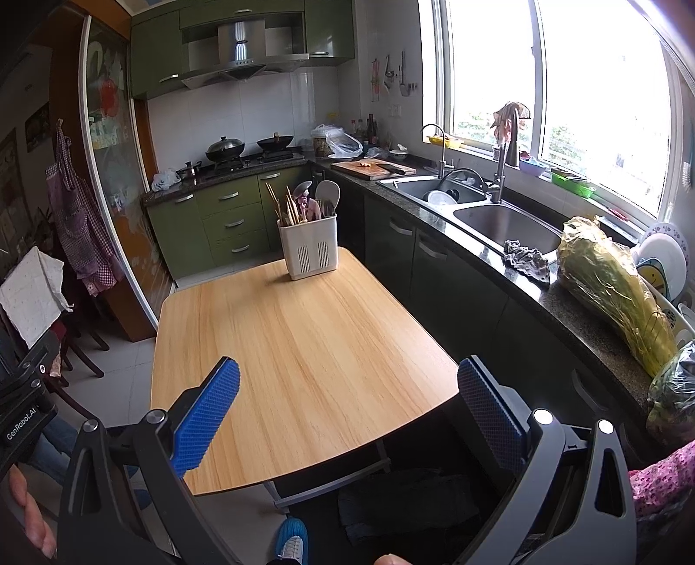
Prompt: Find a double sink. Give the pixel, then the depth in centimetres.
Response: (499,222), 95.6 centimeters

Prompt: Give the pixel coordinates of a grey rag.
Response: (525,260)

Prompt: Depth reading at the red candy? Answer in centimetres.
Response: No red candy in view

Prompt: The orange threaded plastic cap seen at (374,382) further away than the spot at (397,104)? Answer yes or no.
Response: Not in view

